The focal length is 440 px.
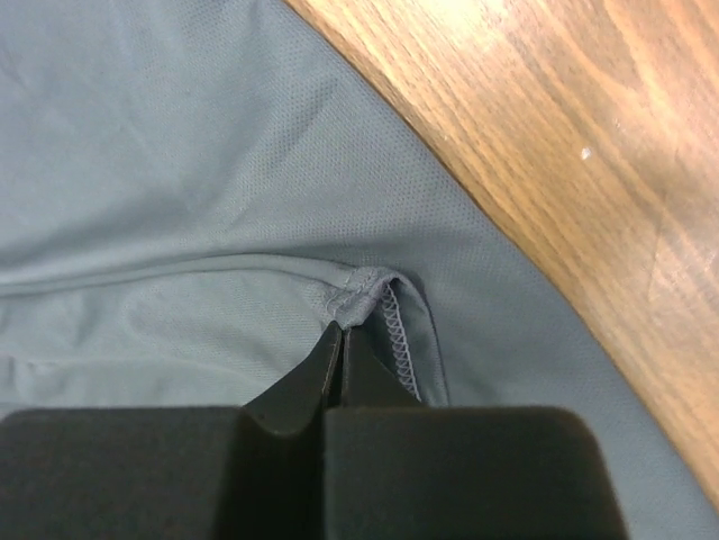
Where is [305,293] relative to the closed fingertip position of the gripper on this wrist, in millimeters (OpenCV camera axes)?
(-16, -12, 23)

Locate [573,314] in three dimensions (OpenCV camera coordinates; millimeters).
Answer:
(67, 13, 140)

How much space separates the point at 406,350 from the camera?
0.527ft

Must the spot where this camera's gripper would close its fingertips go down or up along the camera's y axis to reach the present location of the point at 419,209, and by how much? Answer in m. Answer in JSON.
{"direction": "up", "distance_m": 0.040}

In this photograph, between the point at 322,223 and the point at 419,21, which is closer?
the point at 419,21

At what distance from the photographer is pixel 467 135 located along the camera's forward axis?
0.136m

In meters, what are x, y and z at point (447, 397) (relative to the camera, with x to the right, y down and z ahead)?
(0.032, 0.047, 0.167)

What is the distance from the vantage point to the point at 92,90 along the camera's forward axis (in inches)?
7.05

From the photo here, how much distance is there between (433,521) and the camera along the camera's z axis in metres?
0.029

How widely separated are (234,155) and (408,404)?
119mm

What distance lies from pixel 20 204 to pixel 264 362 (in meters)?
0.147

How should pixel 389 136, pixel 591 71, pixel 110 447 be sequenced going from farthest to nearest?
1. pixel 389 136
2. pixel 591 71
3. pixel 110 447

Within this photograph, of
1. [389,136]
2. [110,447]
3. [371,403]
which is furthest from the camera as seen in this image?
[389,136]

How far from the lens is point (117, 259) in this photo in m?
0.201

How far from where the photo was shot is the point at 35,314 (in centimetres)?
23.7

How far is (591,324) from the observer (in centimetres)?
14.1

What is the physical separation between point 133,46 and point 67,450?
0.176m

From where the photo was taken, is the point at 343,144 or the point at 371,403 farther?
the point at 343,144

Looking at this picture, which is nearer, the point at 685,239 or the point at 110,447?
the point at 110,447

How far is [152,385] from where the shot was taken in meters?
0.224

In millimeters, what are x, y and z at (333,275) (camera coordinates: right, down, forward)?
(-11, 1, 165)

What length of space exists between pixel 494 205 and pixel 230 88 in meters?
0.100

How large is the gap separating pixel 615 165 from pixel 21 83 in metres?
0.236

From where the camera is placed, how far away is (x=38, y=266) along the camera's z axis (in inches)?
8.79

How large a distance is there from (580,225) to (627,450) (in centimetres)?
8.1

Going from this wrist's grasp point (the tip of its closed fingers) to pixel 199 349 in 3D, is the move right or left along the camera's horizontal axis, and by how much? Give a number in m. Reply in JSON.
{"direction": "left", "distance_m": 0.068}

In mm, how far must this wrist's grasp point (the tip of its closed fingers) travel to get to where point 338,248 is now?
31
